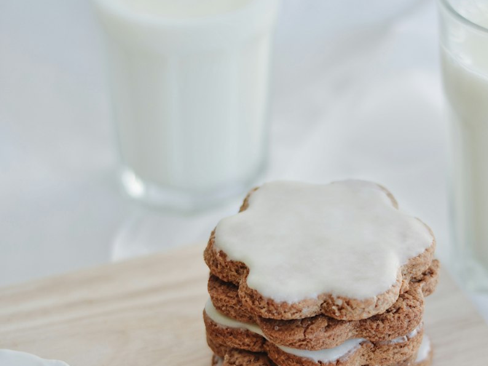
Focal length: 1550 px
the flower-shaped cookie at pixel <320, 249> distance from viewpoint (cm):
51.7
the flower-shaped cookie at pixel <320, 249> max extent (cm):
7.6
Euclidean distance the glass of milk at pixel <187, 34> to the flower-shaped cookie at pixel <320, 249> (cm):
15.0
